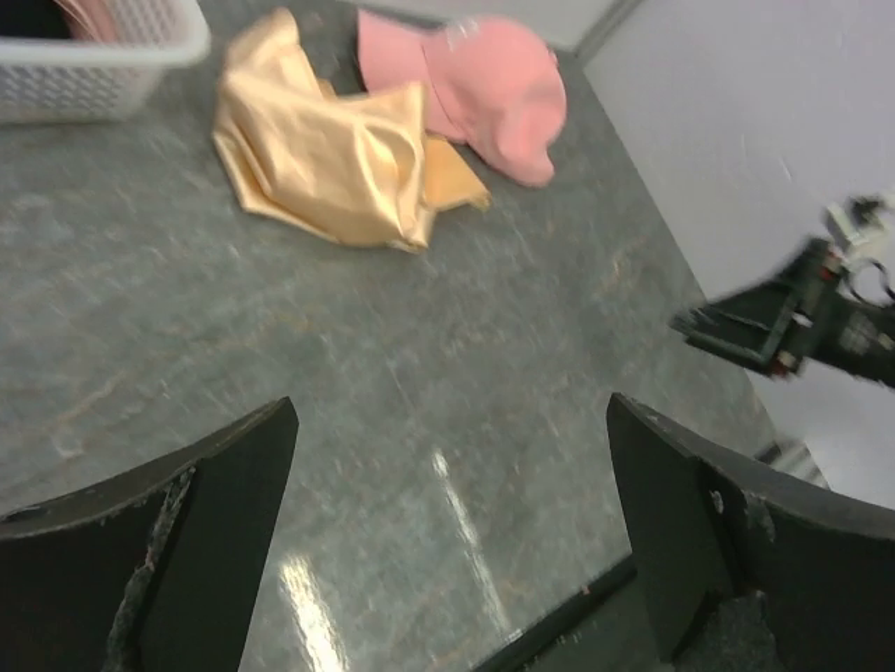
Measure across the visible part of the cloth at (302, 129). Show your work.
Actual span: about 22.4 cm
Edges: (219, 84), (443, 206)
Apparent span = sqrt((443 - 219)^2 + (206 - 84)^2) = 255 px
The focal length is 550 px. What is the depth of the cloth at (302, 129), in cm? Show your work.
Depth = focal length * actual span / apparent span = 550 * 22.4 / 255 = 48.3 cm
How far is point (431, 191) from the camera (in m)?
0.556
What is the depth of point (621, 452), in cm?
13.8
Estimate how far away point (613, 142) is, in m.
0.856
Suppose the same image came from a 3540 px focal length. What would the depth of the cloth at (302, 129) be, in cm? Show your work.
Depth = focal length * actual span / apparent span = 3540 * 22.4 / 255 = 311.0 cm
